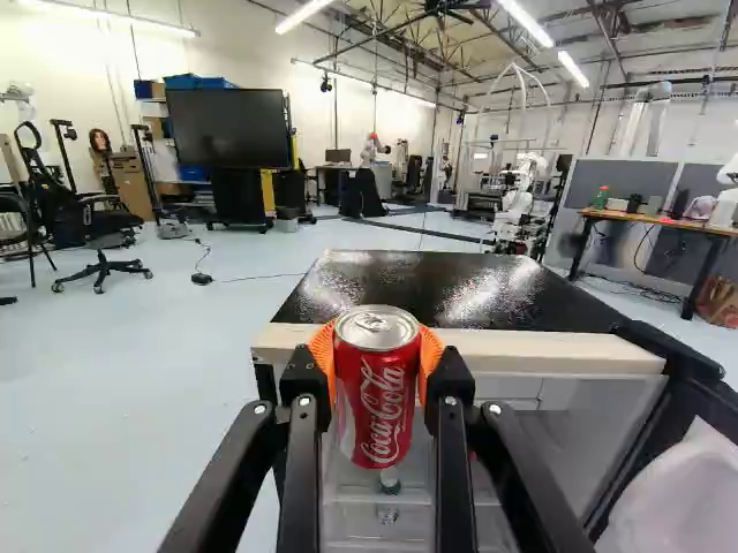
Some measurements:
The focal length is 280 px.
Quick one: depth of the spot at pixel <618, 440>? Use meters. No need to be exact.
0.3 meters

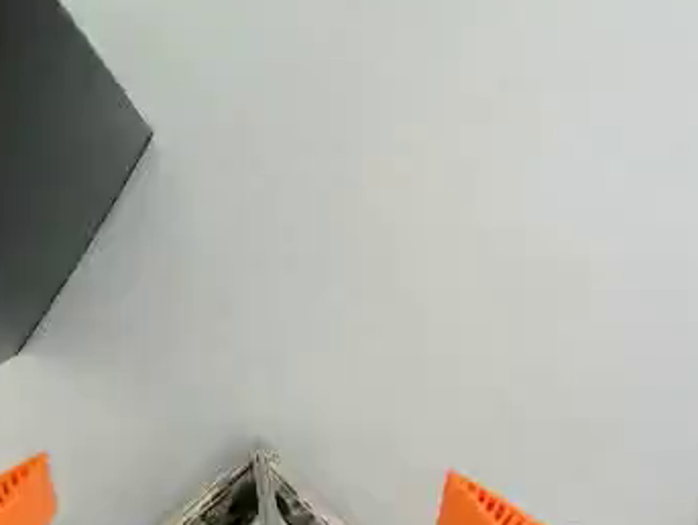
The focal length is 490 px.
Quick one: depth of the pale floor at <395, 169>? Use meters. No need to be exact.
0.9 meters

